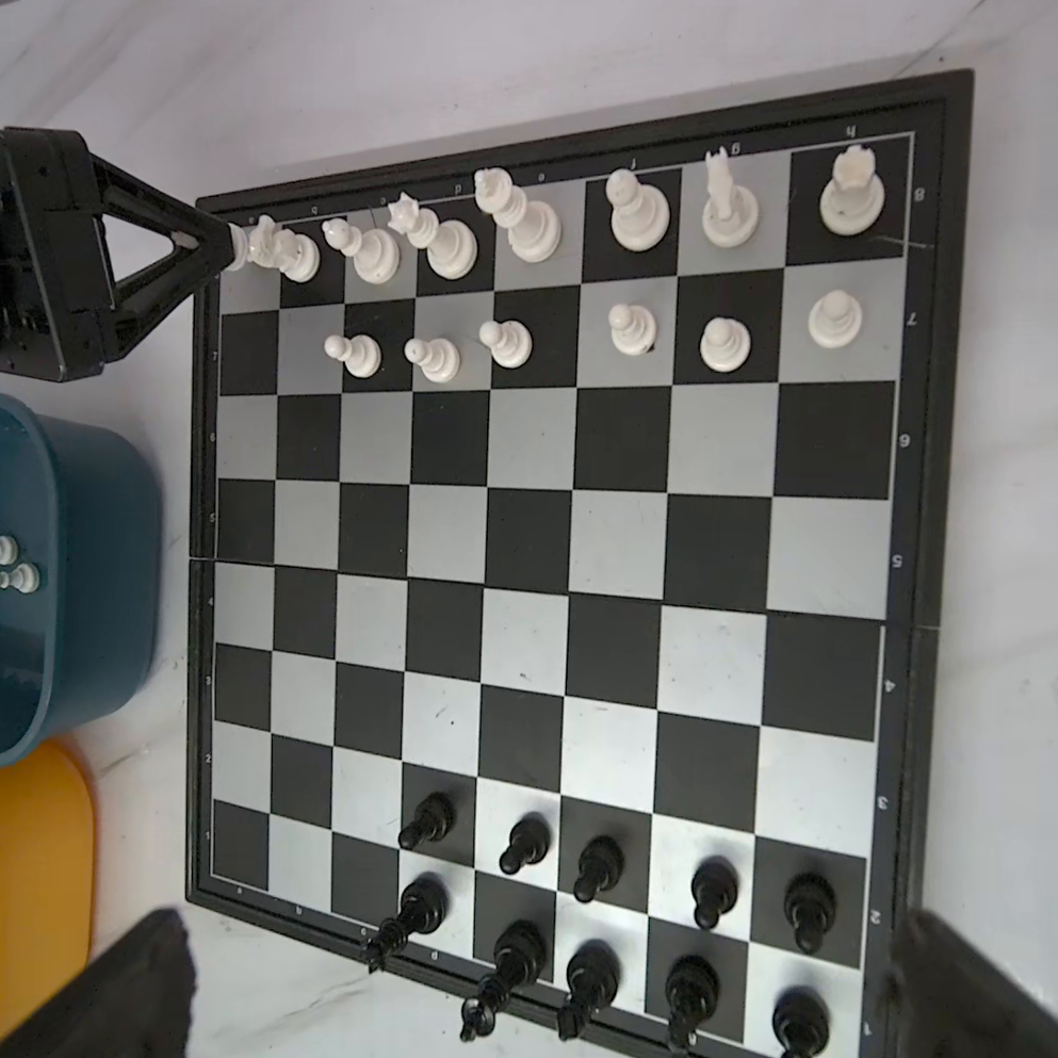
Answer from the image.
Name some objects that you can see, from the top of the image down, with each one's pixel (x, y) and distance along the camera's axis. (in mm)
1. black chess piece: [529, 843]; 271 mm
2. black chess piece: [601, 862]; 261 mm
3. black chess piece: [714, 888]; 244 mm
4. black chess piece: [810, 901]; 236 mm
5. black chess piece: [423, 904]; 289 mm
6. black chess piece: [520, 951]; 273 mm
7. black chess piece: [592, 977]; 262 mm

